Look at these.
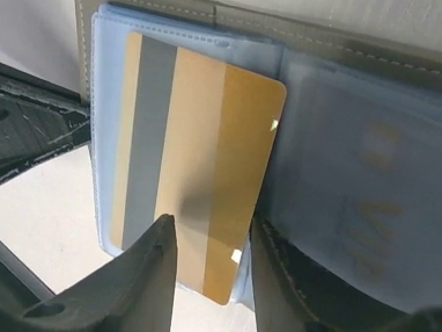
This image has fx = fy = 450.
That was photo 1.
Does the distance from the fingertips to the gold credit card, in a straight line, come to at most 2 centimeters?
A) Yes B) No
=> B
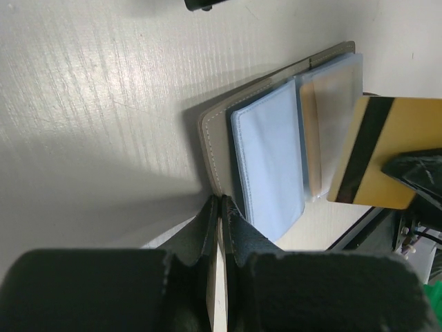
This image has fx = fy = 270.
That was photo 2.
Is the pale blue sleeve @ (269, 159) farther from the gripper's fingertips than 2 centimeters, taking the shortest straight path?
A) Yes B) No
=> A
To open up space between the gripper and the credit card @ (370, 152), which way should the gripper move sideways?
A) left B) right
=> A
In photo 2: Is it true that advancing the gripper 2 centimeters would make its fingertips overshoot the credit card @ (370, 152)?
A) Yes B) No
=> B
